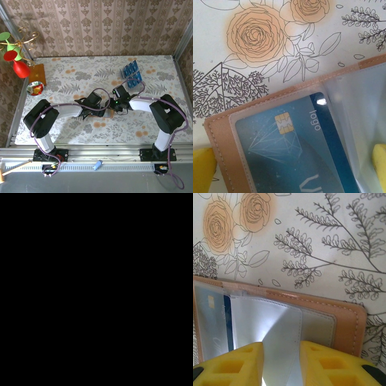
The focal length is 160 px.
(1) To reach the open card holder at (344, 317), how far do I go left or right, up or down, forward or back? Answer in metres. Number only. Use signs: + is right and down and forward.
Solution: +0.031, -0.025, -0.004
